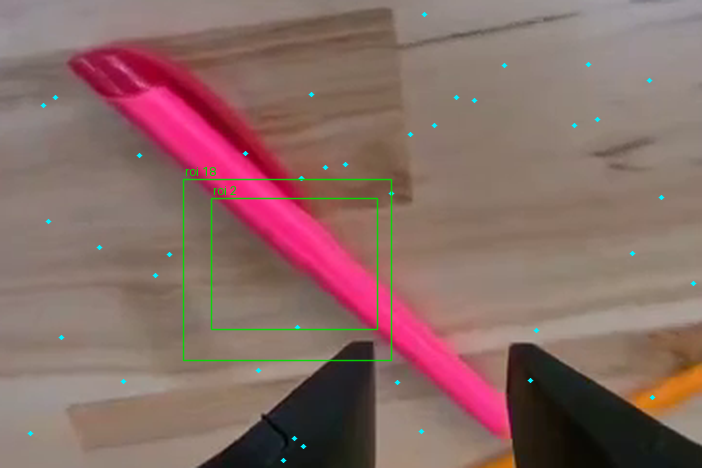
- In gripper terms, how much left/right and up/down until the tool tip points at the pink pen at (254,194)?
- Left by 4.0 centimeters and up by 2.4 centimeters.
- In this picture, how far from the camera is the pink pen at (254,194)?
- Approx. 13.6 centimeters.
